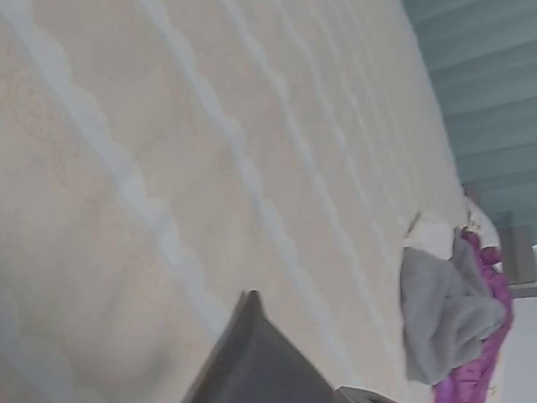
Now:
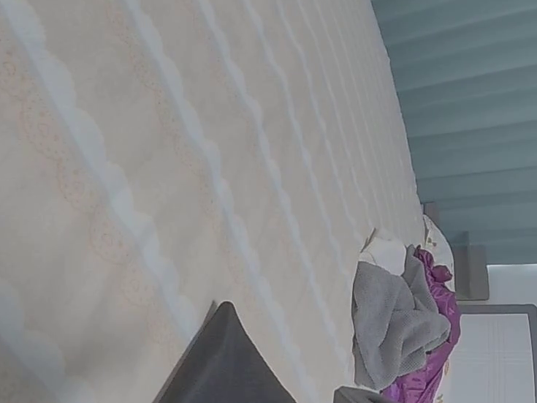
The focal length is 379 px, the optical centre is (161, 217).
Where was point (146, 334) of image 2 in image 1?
[168, 336]
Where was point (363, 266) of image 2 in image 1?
[409, 252]
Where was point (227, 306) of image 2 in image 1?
[253, 296]
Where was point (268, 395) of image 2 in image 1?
[313, 397]
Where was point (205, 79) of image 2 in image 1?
[220, 52]
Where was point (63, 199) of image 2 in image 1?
[61, 185]
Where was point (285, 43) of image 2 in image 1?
[305, 16]
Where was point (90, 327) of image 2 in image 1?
[101, 330]
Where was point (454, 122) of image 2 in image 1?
[488, 97]
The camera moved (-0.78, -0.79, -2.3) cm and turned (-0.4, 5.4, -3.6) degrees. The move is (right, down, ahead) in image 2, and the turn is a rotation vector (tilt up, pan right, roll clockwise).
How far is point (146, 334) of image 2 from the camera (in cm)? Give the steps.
Match in image 1: (168, 336)
Lens distortion: small
Corrected for the turn = (168, 336) rotated by (0.4, -5.4, 3.6) degrees = (125, 333)
Parallax in x = 125 - 146 = -21 px
Pixels from centre = 125 - 161 = -36 px
Depth = (focal length × move right - pixels from centre × move ahead) / parallax = (379 × (-0.78) - (-36) × (-2.3)) / (-21) = (-295.62 - 82.8) / (-21) = -378.42 / (-21) = 18.0 cm
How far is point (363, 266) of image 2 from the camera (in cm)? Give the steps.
Match in image 1: (409, 252)
Lens distortion: too large to triangulate
Depth by eye ≈ 46.9 cm
